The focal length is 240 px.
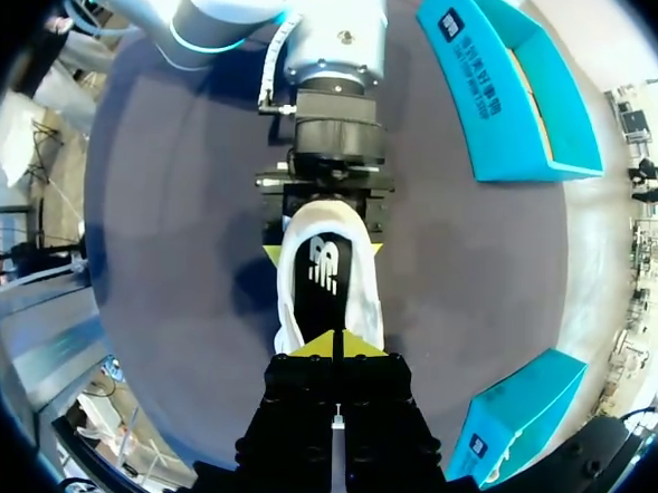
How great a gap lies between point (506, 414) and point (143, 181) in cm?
69.8

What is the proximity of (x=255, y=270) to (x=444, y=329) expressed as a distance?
0.28 meters

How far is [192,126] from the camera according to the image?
9.83 inches

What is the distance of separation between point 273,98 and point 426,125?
0.21 metres

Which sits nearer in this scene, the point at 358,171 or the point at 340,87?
the point at 340,87

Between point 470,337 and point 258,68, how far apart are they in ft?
1.73

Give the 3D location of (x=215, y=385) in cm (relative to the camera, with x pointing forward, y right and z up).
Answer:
(27.5, -17.1, -20.5)

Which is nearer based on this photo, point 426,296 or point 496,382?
point 426,296

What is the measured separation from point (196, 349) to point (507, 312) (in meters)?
0.51

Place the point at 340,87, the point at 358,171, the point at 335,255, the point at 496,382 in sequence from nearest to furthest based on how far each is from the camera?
the point at 340,87
the point at 358,171
the point at 335,255
the point at 496,382

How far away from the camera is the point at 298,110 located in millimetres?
161

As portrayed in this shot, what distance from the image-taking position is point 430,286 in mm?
299

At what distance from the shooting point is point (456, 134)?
28.9cm

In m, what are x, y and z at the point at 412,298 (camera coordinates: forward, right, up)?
(0.297, 0.112, -0.070)

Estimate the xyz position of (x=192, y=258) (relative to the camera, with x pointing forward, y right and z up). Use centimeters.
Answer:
(26.2, -17.3, -1.5)

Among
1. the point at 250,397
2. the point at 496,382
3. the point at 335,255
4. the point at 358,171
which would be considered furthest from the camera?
the point at 496,382

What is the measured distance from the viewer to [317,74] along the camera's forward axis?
160 mm

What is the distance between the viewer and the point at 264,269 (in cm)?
27.3

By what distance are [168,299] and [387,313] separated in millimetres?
299

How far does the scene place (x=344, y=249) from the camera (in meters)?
0.24

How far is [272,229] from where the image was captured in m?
0.22

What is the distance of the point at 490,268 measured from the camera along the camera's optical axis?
31.0cm

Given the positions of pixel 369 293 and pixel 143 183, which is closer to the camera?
pixel 369 293
